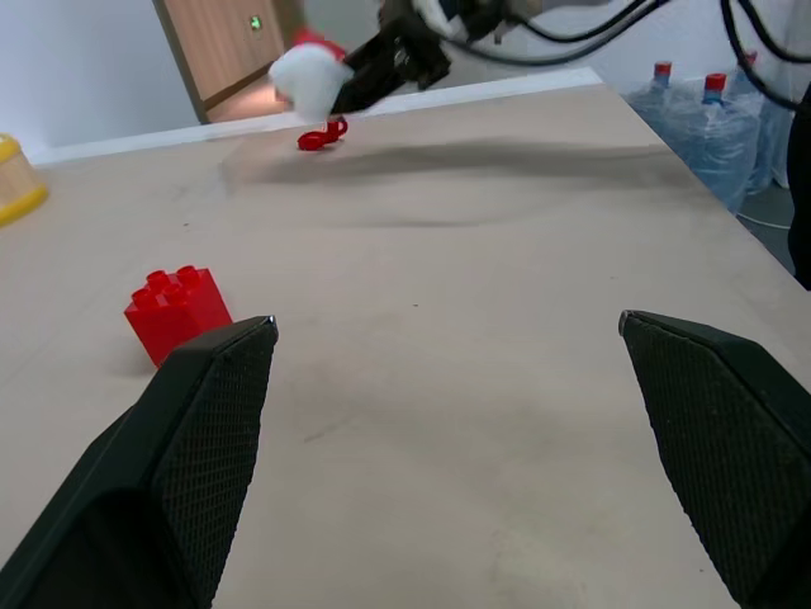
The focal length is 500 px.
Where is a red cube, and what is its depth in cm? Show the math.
Pixel: (179, 305)
Edge pixels: (134, 331), (214, 284)
Apparent span = √((214 − 134)² + (331 − 284)²) = 93 px
Physical span ≈ 4.1 cm
Depth = focal length × physical span ÷ apparent span = 500 × 4.1 ÷ 93 = 22.0 cm
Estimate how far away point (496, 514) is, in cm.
15.8
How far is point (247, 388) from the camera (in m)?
0.085
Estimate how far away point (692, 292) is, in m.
0.233
